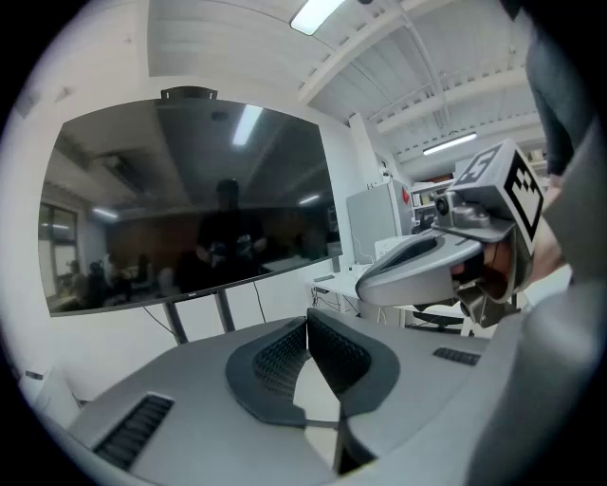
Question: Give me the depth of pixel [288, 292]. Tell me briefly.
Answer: The estimated depth of pixel [288, 292] from the camera is 106.8 cm.

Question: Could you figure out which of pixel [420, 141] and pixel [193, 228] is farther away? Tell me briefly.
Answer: Comparing pixel [193, 228] and pixel [420, 141], the more distant object is pixel [420, 141].

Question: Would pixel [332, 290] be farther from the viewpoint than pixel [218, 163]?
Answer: yes

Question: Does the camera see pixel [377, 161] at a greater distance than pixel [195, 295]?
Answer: yes

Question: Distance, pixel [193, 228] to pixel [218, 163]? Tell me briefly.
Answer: Going straight from pixel [193, 228] to pixel [218, 163] covers 22.3 cm.

